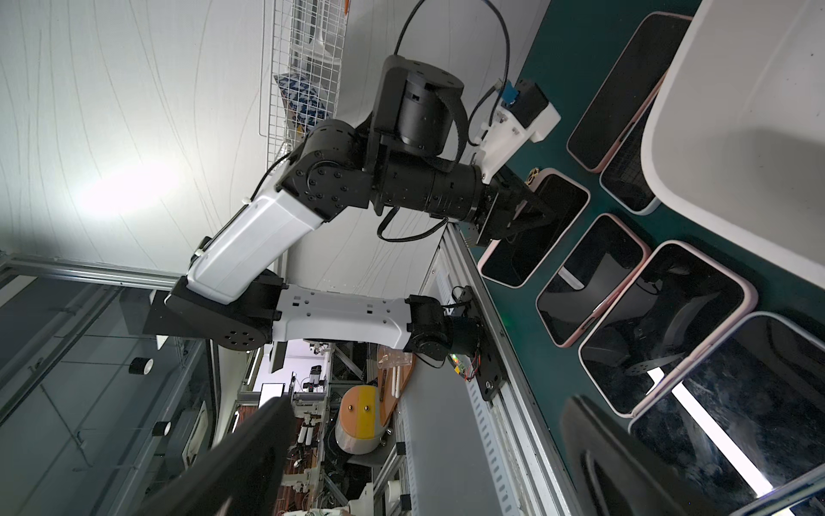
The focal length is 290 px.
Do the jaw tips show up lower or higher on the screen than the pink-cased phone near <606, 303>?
Lower.
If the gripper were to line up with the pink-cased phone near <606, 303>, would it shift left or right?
Right.
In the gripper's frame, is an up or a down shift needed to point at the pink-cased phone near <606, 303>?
Down.
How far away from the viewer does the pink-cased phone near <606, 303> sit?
30.9 cm.
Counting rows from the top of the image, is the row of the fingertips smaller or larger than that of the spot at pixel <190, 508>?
Smaller.
